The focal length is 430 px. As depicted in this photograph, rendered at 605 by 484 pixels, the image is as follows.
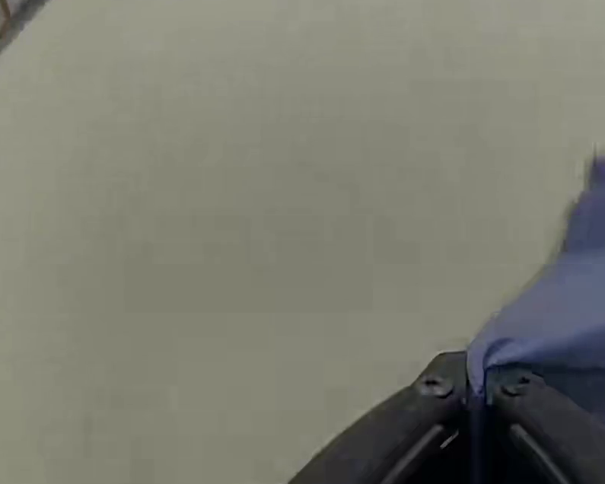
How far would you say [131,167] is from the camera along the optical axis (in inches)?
18.17

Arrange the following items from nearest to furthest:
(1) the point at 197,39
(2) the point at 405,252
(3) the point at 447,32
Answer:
1. (2) the point at 405,252
2. (3) the point at 447,32
3. (1) the point at 197,39

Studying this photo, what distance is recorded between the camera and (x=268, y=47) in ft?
1.76

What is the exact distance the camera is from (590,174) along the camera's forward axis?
345 mm

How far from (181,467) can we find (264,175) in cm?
26.4

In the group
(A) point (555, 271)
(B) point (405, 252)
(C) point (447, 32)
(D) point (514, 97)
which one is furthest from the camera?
(C) point (447, 32)

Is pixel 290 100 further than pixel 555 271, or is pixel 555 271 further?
pixel 290 100

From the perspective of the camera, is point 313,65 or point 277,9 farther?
point 277,9

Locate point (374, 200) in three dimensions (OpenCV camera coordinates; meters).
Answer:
(0.063, -0.037, 0.380)

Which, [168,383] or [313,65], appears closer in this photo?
[168,383]

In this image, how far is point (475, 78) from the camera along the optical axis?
441 millimetres

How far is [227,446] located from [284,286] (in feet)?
0.43

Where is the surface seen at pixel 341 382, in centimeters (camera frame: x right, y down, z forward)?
(2.3, 10.0, 30.6)

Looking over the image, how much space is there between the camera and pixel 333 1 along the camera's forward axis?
0.58m

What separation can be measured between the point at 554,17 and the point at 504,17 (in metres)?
0.08

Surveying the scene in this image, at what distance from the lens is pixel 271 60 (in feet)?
1.70

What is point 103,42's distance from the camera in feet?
2.08

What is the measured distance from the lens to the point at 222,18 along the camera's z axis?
0.60 meters

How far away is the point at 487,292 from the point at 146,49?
0.57 meters

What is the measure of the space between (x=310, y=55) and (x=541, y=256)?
36.6cm

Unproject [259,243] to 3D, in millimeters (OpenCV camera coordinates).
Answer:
(-37, 2, 381)

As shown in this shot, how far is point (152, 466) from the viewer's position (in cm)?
30.0

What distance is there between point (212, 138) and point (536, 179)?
33.6 cm
